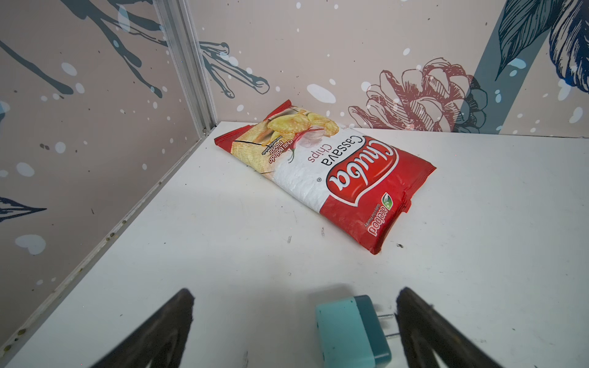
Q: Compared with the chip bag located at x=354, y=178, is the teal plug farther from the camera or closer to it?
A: Closer.
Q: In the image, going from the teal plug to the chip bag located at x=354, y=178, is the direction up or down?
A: Up.
